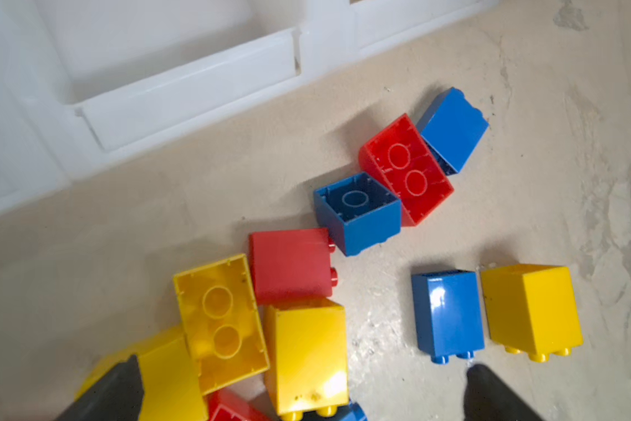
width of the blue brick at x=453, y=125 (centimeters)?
Approximately 3.5 cm.
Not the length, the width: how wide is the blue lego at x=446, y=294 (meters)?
0.035 m, roughly.
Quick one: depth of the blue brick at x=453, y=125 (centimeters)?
Roughly 21.8 cm.
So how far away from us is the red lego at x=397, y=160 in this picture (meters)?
About 0.205 m.
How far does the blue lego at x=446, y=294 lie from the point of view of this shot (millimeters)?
Around 200 mm.
